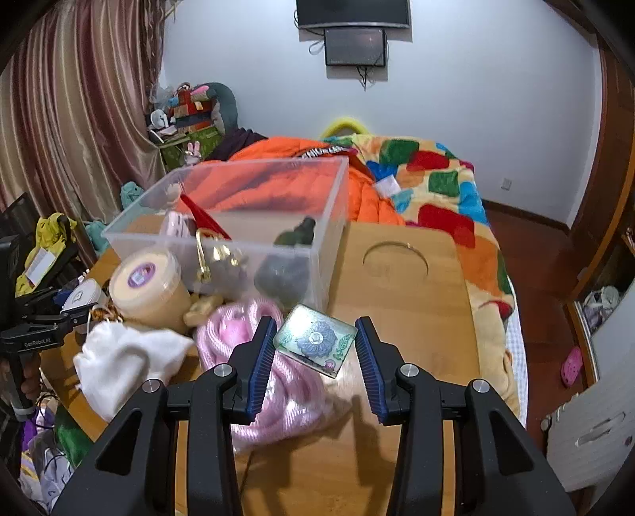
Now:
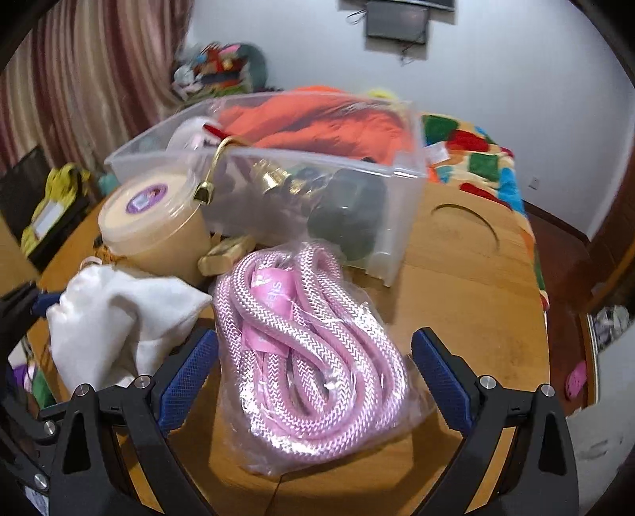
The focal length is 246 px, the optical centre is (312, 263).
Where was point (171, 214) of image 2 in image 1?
[163, 288]
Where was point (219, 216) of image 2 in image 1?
[195, 280]
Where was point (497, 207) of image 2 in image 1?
[433, 236]
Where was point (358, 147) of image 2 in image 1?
[308, 200]
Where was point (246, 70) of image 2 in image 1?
[217, 111]
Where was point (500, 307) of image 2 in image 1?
[423, 328]
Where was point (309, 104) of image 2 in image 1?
[259, 171]
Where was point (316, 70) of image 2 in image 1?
[283, 104]
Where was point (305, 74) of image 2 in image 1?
[273, 109]
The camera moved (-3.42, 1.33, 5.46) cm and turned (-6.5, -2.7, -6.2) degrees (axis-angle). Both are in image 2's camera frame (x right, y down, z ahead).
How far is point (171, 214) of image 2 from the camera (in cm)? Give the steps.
Match in image 1: (163, 288)
Lens distortion: too large to triangulate
Depth ≈ 10.3 cm
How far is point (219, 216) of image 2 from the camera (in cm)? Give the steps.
Match in image 1: (195, 280)
Lens distortion: too large to triangulate
Depth ≈ 16.2 cm
